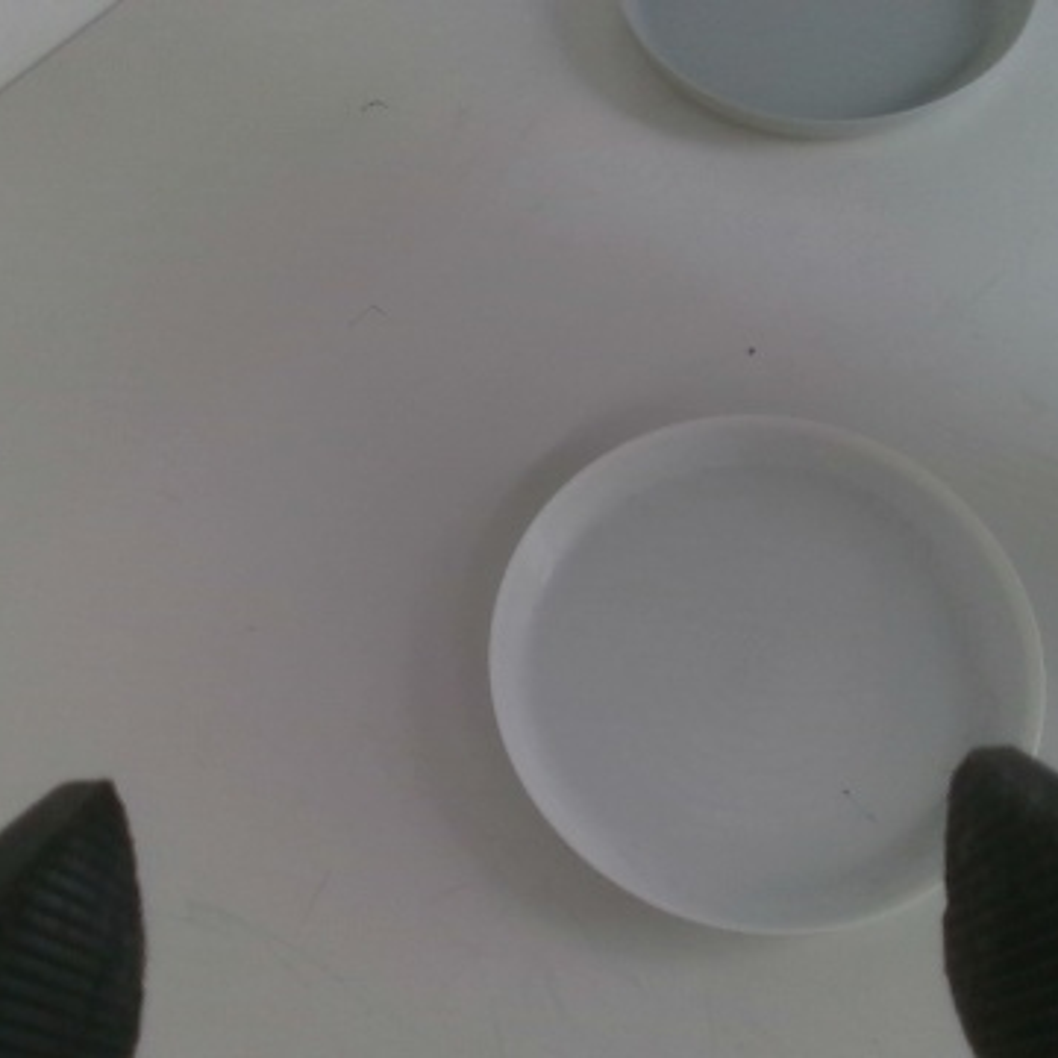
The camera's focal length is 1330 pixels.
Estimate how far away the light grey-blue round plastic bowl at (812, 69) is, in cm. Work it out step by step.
Actual size ≈ 14.5 cm
Opposite edges: (659, 69), (988, 69)
Apparent size = 988 - 659 = 329 px
Depth = focal length · actual size / apparent size = 1330 · 14.5 / 329 = 58.6 cm
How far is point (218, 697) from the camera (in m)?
0.487
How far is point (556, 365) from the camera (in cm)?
54.2
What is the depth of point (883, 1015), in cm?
42.3
